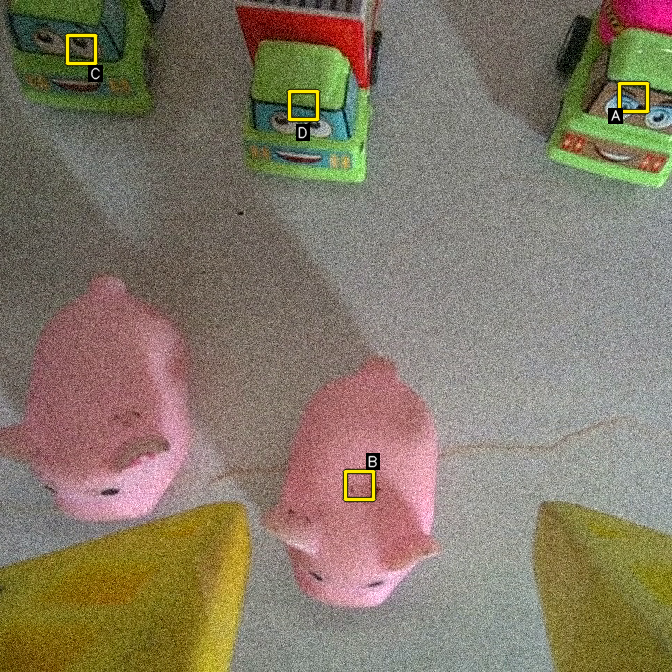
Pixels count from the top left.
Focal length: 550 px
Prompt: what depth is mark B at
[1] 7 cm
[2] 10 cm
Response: 2

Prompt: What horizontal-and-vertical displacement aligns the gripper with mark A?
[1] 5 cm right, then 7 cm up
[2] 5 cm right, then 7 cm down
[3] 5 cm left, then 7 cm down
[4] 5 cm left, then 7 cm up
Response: 1

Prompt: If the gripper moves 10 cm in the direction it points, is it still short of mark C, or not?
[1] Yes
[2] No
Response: 2

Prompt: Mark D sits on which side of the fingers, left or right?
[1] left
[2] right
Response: 1

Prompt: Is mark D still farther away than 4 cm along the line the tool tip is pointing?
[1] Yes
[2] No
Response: 1

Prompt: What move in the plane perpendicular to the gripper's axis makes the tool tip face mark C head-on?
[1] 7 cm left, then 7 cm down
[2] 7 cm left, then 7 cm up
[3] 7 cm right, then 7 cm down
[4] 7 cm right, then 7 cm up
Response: 2

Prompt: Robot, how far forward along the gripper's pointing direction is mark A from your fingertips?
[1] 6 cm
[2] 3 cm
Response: 1

